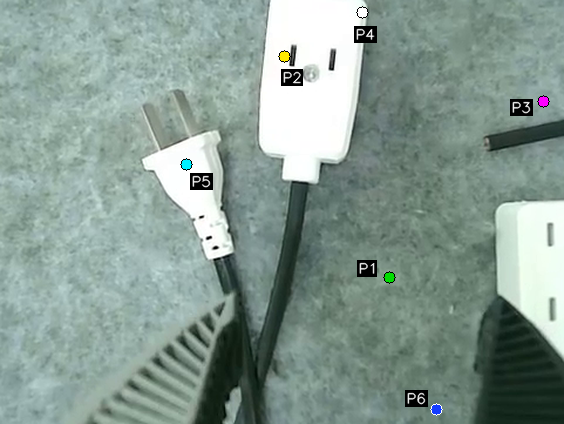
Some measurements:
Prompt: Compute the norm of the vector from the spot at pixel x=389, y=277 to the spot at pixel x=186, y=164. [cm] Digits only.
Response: 6.9

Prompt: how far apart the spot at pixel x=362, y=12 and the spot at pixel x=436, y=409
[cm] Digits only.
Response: 11.6

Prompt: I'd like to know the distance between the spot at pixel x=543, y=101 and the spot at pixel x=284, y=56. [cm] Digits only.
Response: 8.4

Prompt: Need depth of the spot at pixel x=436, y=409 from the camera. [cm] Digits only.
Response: 15.9

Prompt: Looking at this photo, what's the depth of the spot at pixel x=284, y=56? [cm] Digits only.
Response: 14.8

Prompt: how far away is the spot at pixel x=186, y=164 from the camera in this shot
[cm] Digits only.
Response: 15.1

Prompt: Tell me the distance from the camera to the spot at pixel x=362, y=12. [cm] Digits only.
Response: 14.6

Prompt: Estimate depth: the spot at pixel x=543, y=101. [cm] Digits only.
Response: 16.7

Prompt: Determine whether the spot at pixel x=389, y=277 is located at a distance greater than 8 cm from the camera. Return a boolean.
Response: True

